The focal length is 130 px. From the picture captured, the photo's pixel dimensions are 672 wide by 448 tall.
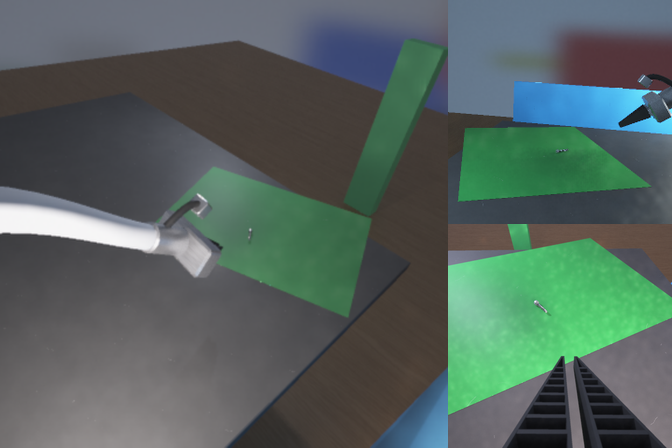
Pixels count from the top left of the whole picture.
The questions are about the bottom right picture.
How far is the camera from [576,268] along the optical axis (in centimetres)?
34.4

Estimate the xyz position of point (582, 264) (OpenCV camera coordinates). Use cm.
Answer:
(6.2, -19.6, 35.5)

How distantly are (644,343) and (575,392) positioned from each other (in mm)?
144

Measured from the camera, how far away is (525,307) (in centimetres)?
26.3

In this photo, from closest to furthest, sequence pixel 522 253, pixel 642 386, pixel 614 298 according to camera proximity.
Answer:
1. pixel 642 386
2. pixel 614 298
3. pixel 522 253

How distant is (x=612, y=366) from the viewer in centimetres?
19.7

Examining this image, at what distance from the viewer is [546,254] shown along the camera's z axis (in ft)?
1.257

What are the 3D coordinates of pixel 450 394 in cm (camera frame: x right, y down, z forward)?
(-14.6, 7.9, 17.4)

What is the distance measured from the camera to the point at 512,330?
9.15 inches

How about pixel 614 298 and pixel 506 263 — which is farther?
pixel 506 263

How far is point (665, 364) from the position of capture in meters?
0.199

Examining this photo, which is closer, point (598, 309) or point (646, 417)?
point (646, 417)

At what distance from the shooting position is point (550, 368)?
194 mm

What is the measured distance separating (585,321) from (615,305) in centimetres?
8.0

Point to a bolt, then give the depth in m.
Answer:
(540, 306), 0.256 m

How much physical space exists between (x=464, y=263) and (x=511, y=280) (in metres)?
0.162

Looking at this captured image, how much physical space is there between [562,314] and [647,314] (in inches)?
6.60

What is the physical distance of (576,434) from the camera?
151mm
